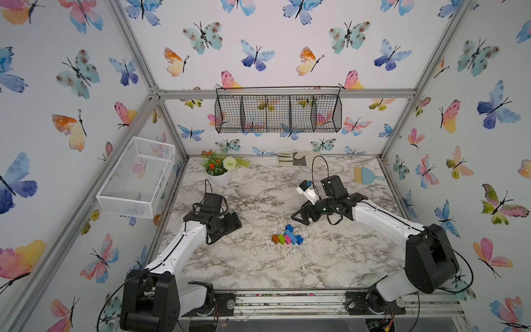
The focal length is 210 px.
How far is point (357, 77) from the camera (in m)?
0.923
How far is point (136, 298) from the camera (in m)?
0.405
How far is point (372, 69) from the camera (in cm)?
89.0
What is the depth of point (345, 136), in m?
1.172
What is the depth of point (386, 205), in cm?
102.8
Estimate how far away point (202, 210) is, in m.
0.677
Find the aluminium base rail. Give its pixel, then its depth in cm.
(294, 305), 76.4 cm
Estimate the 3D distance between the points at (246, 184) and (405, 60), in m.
0.901
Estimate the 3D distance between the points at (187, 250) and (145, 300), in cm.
12.1
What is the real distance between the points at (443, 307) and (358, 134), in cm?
83.1
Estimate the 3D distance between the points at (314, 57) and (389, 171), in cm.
78.1
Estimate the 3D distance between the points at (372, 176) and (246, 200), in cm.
69.5
